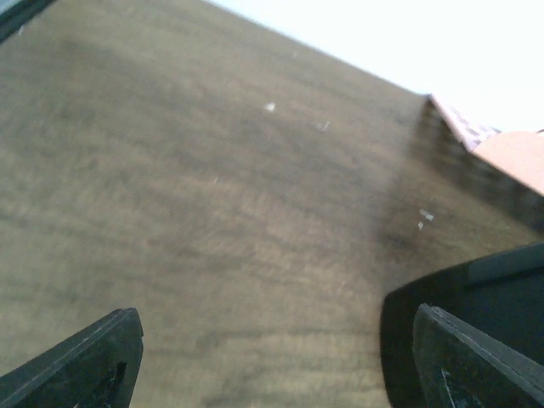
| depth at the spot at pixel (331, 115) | 14 in |
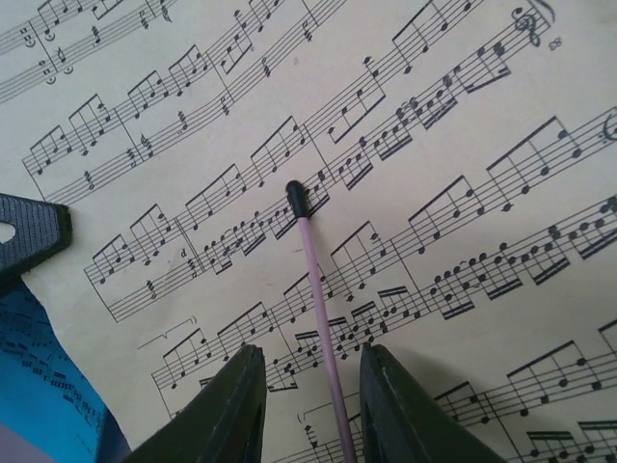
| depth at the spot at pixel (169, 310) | 5 in |
